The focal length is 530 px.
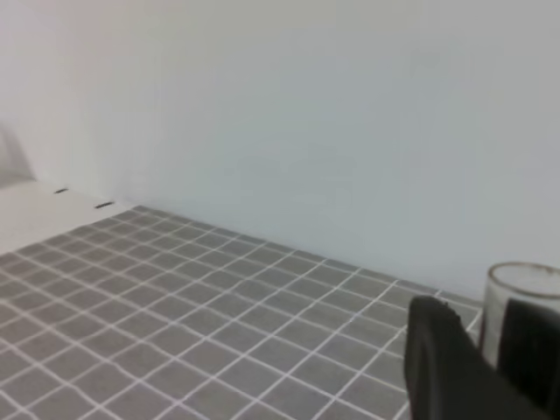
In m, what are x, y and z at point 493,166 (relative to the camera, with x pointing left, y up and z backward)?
(-0.207, 0.054, -0.498)

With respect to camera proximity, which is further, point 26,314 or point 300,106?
point 300,106

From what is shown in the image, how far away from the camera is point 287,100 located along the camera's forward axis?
0.62 m

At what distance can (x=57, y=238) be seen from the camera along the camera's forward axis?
0.75 metres

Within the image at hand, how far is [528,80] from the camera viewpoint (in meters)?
0.45

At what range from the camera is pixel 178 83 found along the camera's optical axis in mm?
719

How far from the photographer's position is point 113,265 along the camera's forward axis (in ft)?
2.15

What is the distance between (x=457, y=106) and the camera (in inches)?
19.64

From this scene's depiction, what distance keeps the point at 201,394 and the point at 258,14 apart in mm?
410

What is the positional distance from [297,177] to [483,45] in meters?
0.26

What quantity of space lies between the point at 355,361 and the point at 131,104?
20.96 inches

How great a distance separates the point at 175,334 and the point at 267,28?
34.8cm

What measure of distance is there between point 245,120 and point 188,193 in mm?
172

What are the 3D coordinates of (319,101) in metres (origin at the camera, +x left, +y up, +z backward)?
(-0.054, 0.136, -0.590)

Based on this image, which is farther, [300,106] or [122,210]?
[122,210]

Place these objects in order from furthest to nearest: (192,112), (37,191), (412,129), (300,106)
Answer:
(37,191)
(192,112)
(300,106)
(412,129)

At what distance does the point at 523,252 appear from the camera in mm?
508

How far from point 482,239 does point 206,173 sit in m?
0.38

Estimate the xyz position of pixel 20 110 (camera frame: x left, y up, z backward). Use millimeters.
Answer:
(475, 217, -1020)

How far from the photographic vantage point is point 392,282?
592 millimetres

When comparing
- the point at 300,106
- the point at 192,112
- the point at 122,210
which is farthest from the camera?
the point at 122,210

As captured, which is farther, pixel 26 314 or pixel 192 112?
pixel 192 112

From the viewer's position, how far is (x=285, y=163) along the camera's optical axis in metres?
0.65
